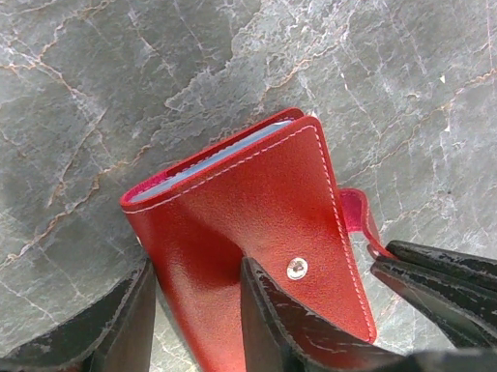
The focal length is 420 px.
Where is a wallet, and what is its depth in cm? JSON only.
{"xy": [248, 201], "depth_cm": 14.0}
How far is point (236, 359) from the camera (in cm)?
16.1
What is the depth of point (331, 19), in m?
0.158
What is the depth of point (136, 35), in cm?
13.2
